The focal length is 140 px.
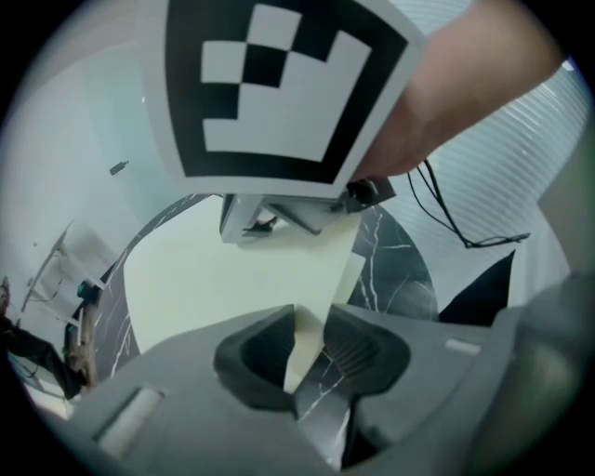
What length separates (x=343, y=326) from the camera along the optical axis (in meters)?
0.089
